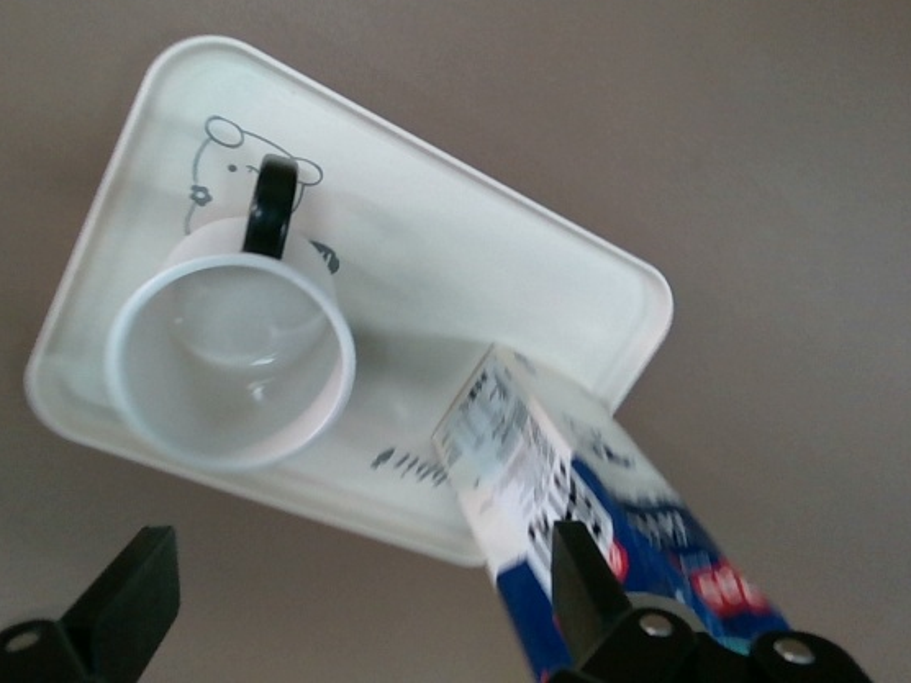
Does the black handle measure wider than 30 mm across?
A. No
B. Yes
A.

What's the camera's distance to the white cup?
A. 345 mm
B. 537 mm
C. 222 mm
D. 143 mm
A.

